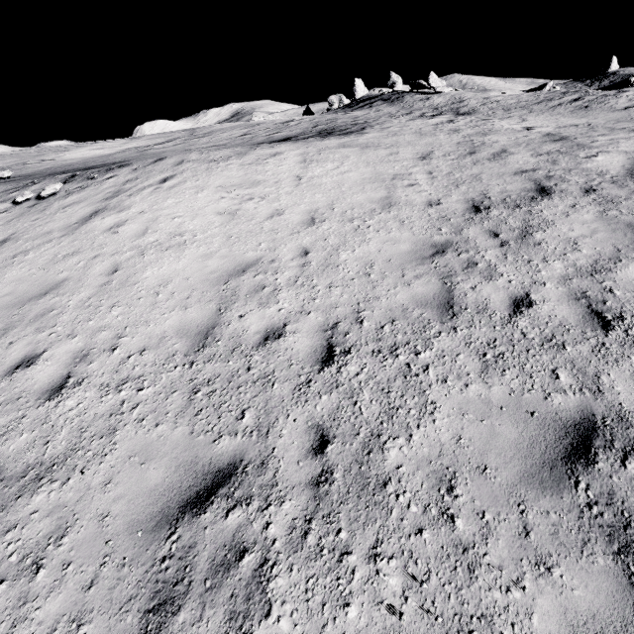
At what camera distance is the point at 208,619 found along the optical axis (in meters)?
2.74

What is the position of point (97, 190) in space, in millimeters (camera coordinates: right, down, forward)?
(-6852, -3944, 9898)

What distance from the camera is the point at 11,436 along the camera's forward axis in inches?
171

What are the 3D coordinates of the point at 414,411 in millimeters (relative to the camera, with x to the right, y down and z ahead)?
(1219, 1182, 3959)

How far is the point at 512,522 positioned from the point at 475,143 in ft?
46.1

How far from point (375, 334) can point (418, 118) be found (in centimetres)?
2240

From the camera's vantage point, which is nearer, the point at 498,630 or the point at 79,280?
the point at 498,630

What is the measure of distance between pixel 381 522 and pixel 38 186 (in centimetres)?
1436

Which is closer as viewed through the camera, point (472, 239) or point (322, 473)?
point (322, 473)

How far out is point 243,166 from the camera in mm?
10406

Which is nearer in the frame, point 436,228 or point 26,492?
point 26,492

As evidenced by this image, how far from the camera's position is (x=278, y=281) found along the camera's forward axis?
6.22 meters

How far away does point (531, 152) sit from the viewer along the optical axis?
11.3 m

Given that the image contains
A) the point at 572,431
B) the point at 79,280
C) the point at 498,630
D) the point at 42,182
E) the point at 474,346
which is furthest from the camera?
the point at 42,182

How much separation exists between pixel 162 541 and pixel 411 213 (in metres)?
7.78

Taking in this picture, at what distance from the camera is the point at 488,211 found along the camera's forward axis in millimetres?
7742

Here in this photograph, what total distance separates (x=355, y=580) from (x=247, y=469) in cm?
154

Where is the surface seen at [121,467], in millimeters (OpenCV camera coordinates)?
(-2375, 1822, 3848)

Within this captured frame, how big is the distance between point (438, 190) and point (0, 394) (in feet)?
34.1

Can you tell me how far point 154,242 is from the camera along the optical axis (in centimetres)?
745

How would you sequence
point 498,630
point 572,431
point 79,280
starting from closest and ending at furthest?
point 498,630 → point 572,431 → point 79,280

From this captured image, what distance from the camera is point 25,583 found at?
10.1ft

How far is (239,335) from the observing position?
5320mm
